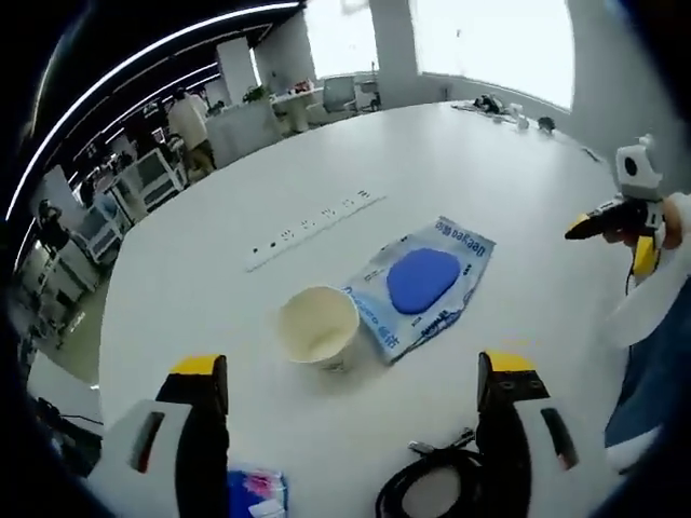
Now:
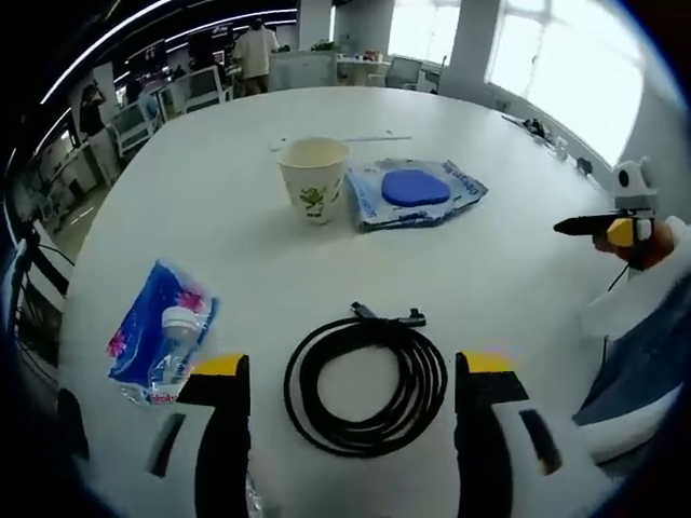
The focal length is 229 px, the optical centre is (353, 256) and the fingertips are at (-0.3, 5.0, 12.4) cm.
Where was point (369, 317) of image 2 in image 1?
[430, 451]
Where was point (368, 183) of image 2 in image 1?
[375, 299]
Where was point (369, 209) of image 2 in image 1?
[389, 336]
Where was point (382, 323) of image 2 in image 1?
[441, 451]
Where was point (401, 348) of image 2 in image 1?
[461, 464]
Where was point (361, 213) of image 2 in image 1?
[383, 348]
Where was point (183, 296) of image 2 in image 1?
[251, 483]
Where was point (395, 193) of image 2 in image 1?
[407, 300]
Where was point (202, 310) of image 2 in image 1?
[275, 492]
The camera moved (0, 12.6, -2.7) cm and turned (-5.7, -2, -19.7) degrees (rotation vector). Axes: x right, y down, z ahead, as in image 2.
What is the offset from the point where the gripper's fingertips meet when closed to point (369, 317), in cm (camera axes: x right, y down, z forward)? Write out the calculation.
Match in image 1: (430, 451)
Lens distortion: too large to triangulate
Estimated depth: about 17.6 cm
Right of the camera: about 1.3 cm
Down from the camera: about 4.9 cm
Offset = (right, down, depth) - fingertips = (1.3, 4.9, 17.6) - (-0.3, 5.0, 12.4) = (1.6, -0.1, 5.2) cm
Would closing now pinch that exact spot? no
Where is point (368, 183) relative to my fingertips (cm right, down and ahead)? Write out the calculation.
Match in image 1: (375, 299)
Lens distortion: small
Without the rotation = (375, 299) rotated by (5.7, 2, 19.7) degrees = (371, 282)
Parallax in y = 282 - 183 = 99 px
Pixels from centre = 282 - 256 = 26 px
Depth = (focal length * move down - pixels from centre * move ahead) / parallax = (229 * 12.6 - 26 * (-2.7)) / 99 = (2885.4 - (-70.2)) / 99 = 2955.6 / 99 = 29.9 cm
Right of the camera: about 2.0 cm
Down from the camera: about -9.8 cm
Offset = (right, down, depth) - fingertips = (2.0, -9.8, 29.9) - (-0.3, 5.0, 12.4) = (2.3, -14.8, 17.5) cm
Would closing now pinch that exact spot? no
